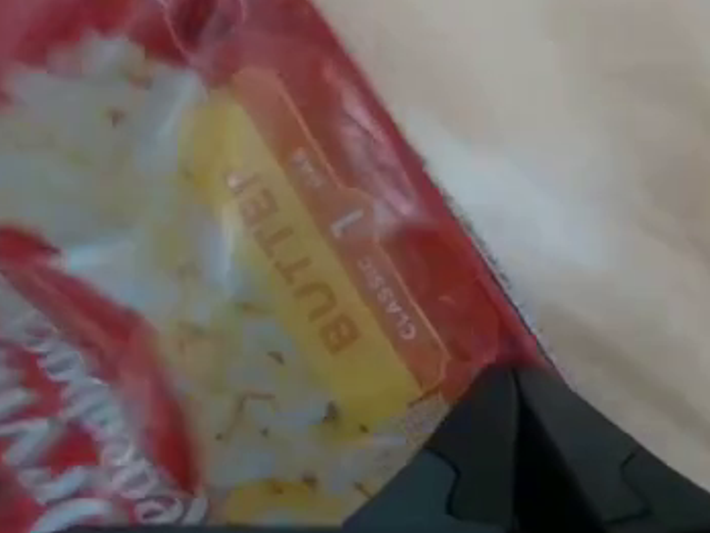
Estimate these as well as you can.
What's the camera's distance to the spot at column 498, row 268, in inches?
4.6 inches

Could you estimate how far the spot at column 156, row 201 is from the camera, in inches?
5.2 inches

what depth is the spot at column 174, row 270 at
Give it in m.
0.129 metres

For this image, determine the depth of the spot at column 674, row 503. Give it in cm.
5.8 centimetres

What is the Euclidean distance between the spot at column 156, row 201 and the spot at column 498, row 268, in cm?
6.7 centimetres

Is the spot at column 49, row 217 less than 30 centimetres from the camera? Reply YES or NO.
YES

